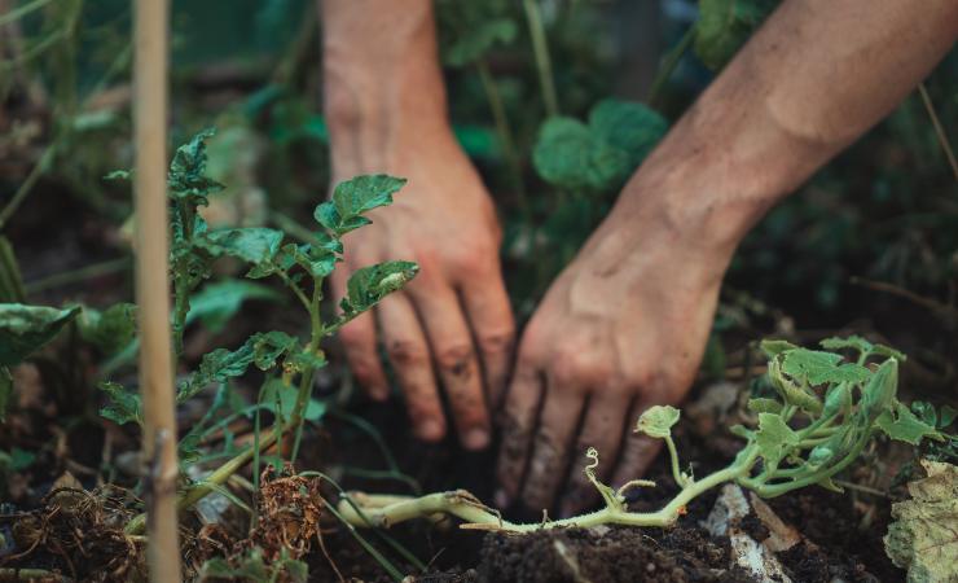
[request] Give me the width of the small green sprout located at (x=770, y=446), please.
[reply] Something like 7.6 cm.
